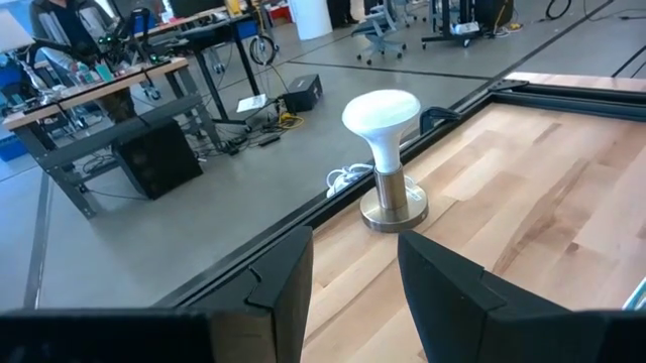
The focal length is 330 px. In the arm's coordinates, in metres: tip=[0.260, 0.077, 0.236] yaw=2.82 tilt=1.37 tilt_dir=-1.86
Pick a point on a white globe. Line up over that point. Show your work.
White globe: pixel (384, 127)
Spot straight below the gripper: below the picture
Gap right in the picture ≈ 0.045 m
Gap up in the picture ≈ 0.262 m
Picture right, in the arm's axes = (cos(yaw), sin(yaw)) = (cos(2.82), sin(2.82)) = (-0.949, 0.316)
Picture up, in the arm's axes = (-sin(yaw), cos(yaw)) = (-0.316, -0.949)
Move = gap right × picture right + gap up × picture up = 0.045 × (-0.949, 0.316) + 0.262 × (-0.316, -0.949) = (-0.125, -0.234) m
Target = tip + move = (0.260, 0.077) + (-0.125, -0.234) = (0.135, -0.157) m
Distance to move = √((-0.125)² + (-0.234)²) = 0.265 m
Lined up before the move (within 0.02 m)? 0.265 ≥ 0.02, so no
